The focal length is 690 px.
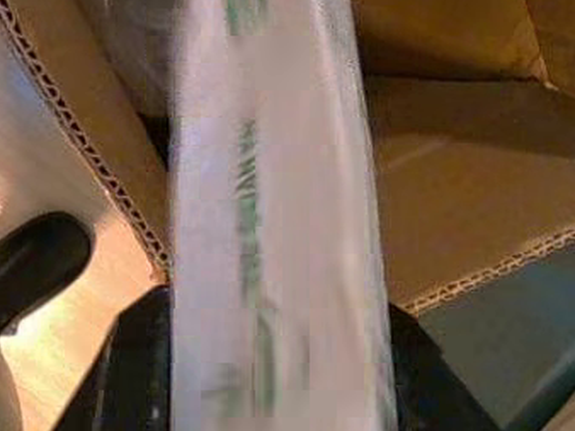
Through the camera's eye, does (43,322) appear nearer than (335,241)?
No

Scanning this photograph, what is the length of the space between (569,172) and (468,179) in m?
0.039

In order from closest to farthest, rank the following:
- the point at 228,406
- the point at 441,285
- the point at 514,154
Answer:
the point at 228,406
the point at 441,285
the point at 514,154

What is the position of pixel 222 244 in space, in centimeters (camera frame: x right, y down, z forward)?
(-0.8, 0.3, 8.0)

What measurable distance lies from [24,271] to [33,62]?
0.423m

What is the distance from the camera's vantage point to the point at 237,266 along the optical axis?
0.255 ft

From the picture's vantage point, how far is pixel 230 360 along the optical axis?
72 mm

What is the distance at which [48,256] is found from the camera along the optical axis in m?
0.563

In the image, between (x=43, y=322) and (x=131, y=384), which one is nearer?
(x=131, y=384)

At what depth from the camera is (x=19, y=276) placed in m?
0.549

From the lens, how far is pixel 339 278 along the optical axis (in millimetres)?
76

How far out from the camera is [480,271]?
0.240 meters

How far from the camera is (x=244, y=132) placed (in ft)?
0.292

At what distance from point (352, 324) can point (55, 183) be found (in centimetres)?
55.8

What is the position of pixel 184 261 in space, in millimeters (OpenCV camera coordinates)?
(-12, 5, 82)

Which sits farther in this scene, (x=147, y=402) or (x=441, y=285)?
(x=441, y=285)

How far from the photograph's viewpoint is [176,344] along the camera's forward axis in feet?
0.251

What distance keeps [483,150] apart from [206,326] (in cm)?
26.5

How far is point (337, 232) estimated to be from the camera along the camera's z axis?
78 millimetres

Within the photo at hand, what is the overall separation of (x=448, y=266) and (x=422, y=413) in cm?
18.0

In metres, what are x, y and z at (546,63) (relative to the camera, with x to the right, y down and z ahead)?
(0.121, -0.071, 0.342)

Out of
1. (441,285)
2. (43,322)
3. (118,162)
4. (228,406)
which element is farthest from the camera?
(43,322)
